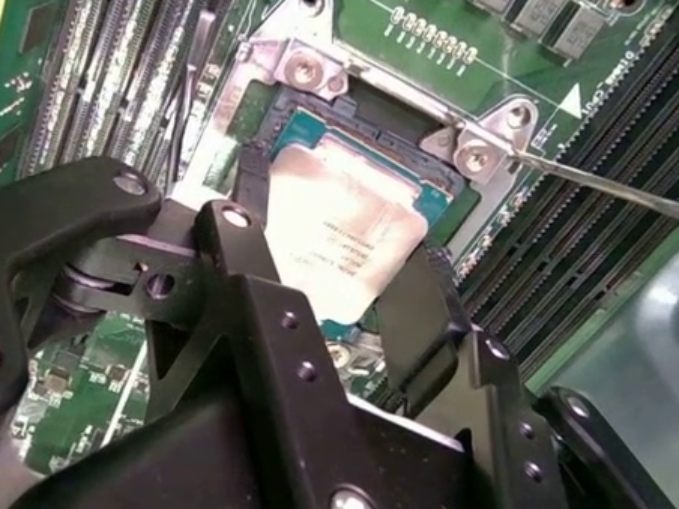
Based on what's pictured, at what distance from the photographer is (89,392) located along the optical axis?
0.19m

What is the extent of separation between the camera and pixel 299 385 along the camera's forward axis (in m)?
0.07

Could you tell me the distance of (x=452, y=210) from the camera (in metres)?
0.16

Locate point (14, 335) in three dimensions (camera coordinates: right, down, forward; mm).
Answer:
(-37, 9, 65)

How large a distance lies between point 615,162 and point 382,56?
0.211 ft

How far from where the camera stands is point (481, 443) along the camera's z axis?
9.0 cm

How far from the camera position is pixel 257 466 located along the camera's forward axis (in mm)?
68

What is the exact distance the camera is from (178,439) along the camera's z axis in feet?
0.22

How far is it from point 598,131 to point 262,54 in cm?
8.2

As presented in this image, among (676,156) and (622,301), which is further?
(622,301)

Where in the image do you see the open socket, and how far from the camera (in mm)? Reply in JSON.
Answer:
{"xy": [299, 69], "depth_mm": 135}

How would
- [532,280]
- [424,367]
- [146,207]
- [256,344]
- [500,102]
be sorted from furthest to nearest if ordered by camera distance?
1. [532,280]
2. [500,102]
3. [424,367]
4. [146,207]
5. [256,344]

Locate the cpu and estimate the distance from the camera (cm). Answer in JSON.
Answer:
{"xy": [344, 227], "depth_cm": 14.7}

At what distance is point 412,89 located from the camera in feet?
0.46

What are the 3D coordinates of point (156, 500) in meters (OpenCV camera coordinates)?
(-0.018, 0.025, 0.058)

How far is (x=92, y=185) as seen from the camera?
9.6 cm

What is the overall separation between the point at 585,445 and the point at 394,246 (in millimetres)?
63

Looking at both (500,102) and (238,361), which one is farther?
(500,102)
